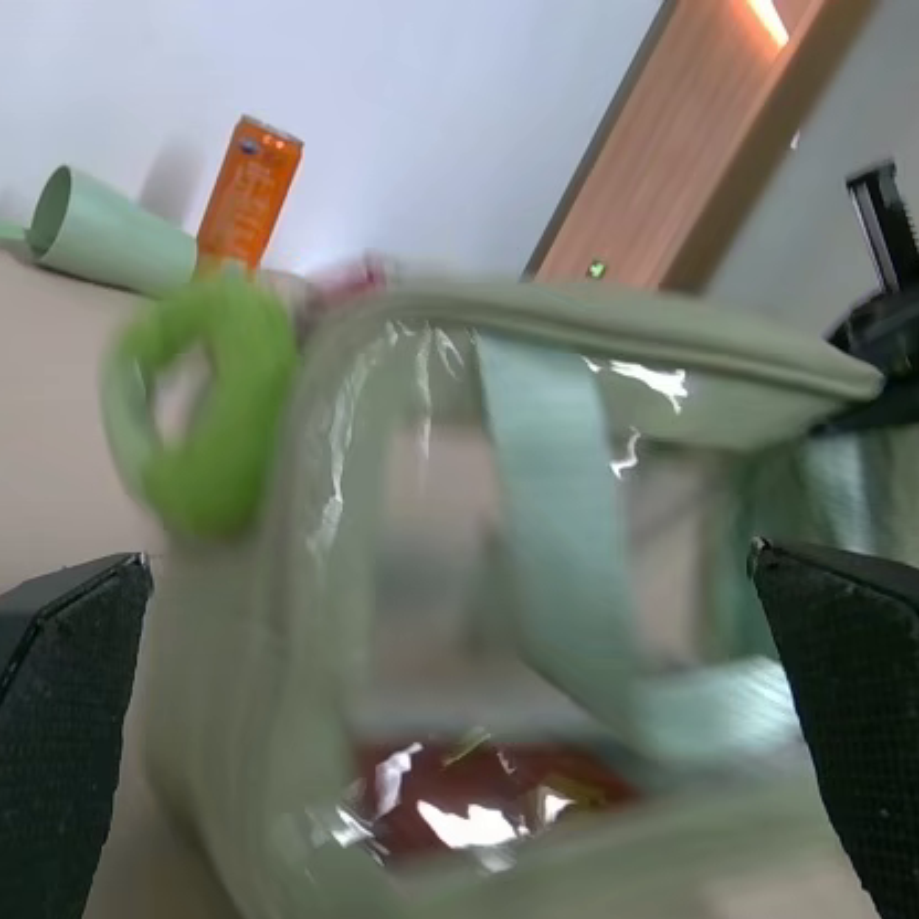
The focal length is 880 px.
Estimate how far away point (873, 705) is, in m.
0.08
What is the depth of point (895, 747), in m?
0.07
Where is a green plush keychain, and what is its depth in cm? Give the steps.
Location: (202, 480)
Edges: (161, 518), (223, 276)
Size in the image = sqrt((223 - 161)^2 + (518 - 276)^2) = 250 px
Physical size ≈ 5.5 cm
Depth = focal length * physical size / size in the image = 880 * 5.5 / 250 = 19.4 cm
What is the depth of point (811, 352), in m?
0.24
